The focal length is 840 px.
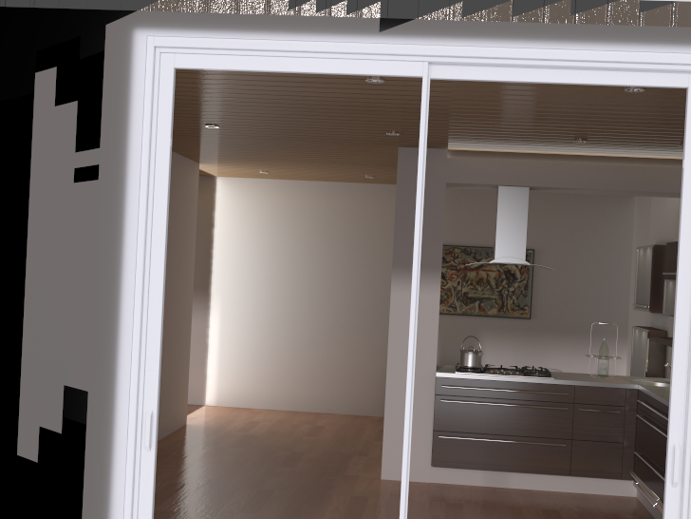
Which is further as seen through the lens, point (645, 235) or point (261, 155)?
point (645, 235)

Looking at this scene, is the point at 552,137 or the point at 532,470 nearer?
the point at 552,137

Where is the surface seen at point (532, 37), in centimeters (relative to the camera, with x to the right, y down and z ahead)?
(74, -88, 333)

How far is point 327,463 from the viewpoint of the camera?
287 inches

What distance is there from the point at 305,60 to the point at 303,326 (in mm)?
6616

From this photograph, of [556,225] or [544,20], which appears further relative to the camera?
[556,225]

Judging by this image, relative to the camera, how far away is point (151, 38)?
138 inches

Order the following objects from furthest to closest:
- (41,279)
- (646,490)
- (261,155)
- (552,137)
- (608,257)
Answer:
(608,257), (261,155), (552,137), (646,490), (41,279)

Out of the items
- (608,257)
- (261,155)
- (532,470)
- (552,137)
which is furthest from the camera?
(608,257)

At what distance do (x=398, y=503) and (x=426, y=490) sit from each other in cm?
46

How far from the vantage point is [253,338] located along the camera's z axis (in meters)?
9.93

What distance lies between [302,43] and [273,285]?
6627 millimetres

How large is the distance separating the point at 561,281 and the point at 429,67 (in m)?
6.56

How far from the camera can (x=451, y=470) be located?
22.1 feet

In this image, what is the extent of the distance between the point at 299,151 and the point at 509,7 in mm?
4245

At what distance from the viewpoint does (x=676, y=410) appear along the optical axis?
10.8 feet

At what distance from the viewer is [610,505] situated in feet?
20.7

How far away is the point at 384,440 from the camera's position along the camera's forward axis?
22.3ft

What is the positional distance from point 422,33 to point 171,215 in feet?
16.5

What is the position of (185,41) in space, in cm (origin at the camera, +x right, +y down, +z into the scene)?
(-65, -89, 349)

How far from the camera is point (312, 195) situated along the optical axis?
9.89 meters

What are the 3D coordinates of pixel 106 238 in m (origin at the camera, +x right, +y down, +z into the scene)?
(-0.98, -0.09, 3.51)

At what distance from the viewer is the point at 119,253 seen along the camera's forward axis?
138 inches
